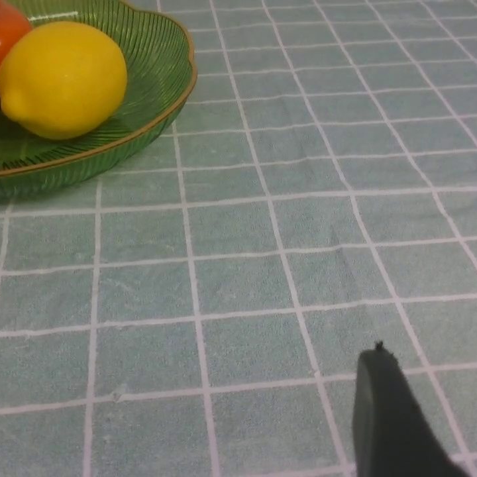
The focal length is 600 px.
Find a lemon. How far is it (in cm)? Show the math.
Location: (63, 68)
Edges: (31, 131), (95, 28)
Size in pixels = sqrt((95 - 31)**2 + (131 - 28)**2) = 121 px
Actual size ~ 7.5 cm
Distance from the camera = focal length * actual size / size in pixels = 600 * 7.5 / 121 = 37.2 cm
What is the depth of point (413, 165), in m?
0.371
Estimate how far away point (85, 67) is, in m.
0.360
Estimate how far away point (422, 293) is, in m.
0.292
